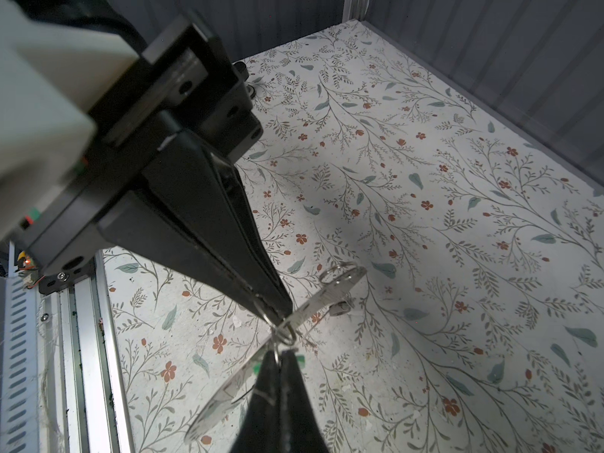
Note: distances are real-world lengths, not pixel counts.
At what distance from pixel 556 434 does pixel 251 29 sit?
0.81 m

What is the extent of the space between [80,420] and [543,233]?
0.63 metres

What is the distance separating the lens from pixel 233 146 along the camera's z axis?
13.1cm

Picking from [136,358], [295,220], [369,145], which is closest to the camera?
[136,358]

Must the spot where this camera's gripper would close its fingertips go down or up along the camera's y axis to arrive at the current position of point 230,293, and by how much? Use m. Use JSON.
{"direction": "up", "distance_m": 0.023}

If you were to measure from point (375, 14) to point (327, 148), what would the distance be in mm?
478

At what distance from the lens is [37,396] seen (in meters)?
0.27

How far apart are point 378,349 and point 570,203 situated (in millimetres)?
368

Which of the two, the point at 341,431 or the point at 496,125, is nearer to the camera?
the point at 341,431

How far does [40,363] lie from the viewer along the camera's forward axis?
0.29 m

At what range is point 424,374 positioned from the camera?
0.992 feet

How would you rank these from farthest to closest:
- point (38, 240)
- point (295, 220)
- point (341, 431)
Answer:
point (295, 220), point (341, 431), point (38, 240)

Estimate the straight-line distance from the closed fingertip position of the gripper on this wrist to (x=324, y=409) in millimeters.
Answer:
235

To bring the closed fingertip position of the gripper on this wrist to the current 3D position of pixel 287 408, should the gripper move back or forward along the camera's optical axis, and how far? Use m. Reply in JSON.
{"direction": "back", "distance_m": 0.028}

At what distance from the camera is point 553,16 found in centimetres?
41.7

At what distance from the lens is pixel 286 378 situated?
0.08 metres

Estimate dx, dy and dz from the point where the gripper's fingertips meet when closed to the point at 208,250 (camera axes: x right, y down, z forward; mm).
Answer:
(-27, -40, 1)

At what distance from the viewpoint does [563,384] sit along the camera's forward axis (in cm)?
30.5

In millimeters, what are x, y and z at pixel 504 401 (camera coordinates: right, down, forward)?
(214, 175, 295)

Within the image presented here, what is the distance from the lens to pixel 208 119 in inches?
4.19

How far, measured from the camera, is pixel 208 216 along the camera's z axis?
0.09m

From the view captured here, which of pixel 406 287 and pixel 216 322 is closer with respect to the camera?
pixel 216 322

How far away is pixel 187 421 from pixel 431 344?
0.29 meters

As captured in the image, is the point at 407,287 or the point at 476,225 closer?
the point at 407,287

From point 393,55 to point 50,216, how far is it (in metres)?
0.70

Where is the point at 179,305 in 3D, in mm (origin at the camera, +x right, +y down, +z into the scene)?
(-163, 98, 327)

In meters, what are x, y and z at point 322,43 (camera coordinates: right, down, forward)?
(0.048, -0.422, 0.622)
